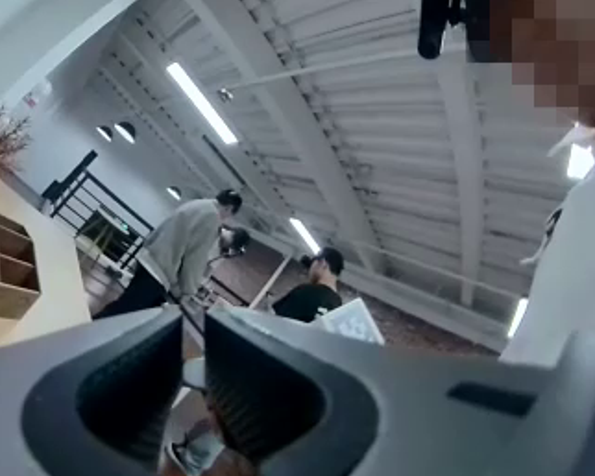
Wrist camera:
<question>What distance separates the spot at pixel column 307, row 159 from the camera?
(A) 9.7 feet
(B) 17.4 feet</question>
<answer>(A) 9.7 feet</answer>
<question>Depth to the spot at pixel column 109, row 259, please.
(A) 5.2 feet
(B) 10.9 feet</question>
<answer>(B) 10.9 feet</answer>
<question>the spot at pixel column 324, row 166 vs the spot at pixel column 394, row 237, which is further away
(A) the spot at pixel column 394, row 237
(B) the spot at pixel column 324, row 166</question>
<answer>(A) the spot at pixel column 394, row 237</answer>
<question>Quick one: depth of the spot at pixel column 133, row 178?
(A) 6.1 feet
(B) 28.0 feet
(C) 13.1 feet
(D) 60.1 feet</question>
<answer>(C) 13.1 feet</answer>
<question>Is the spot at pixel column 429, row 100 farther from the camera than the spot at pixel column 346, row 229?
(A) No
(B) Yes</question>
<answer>(A) No</answer>
